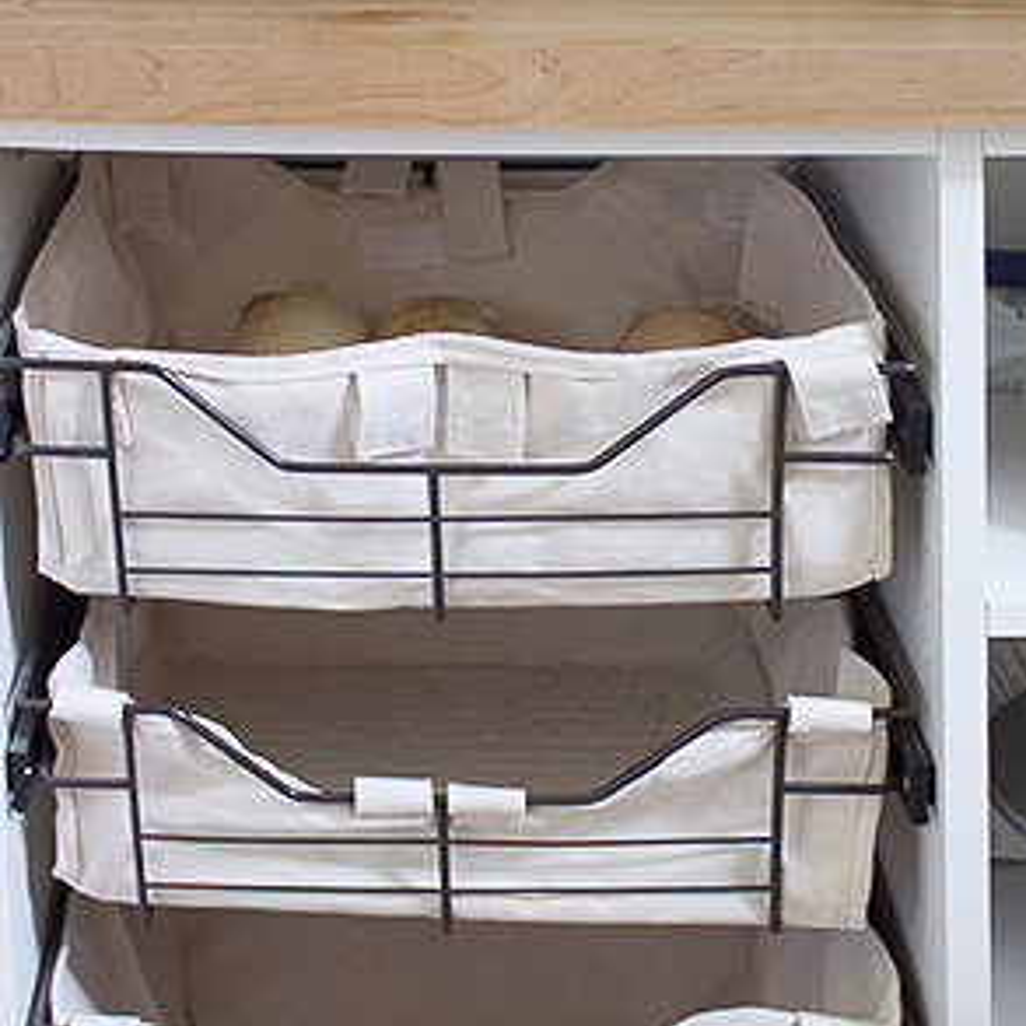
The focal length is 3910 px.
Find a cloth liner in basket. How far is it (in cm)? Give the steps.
Location: (449, 393)
Endpoints: (22, 379), (884, 400)
Size in the image = sqrt((884 - 22)^2 + (400 - 379)^2) = 862 px
Physical size: about 42.6 cm
Depth = focal length * physical size / size in the image = 3910 * 42.6 / 862 = 193.2 cm
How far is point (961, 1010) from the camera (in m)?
1.982
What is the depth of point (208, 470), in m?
1.915
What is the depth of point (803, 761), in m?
1.984
